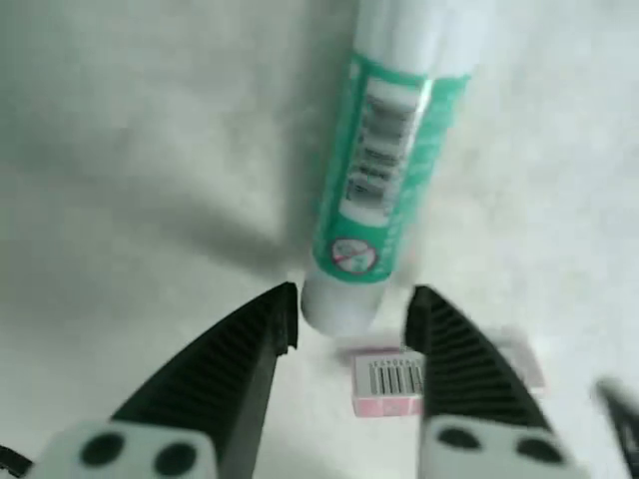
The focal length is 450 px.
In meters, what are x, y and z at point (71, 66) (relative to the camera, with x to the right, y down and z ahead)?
(-0.052, -0.035, 0.091)

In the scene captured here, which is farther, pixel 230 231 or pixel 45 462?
pixel 230 231

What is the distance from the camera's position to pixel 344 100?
87 mm

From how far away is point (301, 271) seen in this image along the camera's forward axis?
12.8 centimetres

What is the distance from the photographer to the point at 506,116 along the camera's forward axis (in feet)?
0.313

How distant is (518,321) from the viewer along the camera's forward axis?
140 mm

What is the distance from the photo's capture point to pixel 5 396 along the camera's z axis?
0.574 feet

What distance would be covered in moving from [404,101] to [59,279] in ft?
0.360

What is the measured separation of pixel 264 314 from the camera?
114 mm

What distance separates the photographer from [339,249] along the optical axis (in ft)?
0.336

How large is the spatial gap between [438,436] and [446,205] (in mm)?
57

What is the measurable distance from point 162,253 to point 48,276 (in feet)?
0.118

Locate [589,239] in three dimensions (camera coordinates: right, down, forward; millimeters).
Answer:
(69, 0, 119)

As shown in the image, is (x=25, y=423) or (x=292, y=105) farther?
(x=25, y=423)

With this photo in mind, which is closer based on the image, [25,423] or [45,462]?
[45,462]

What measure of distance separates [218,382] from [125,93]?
0.208 feet

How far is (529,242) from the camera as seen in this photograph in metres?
0.120
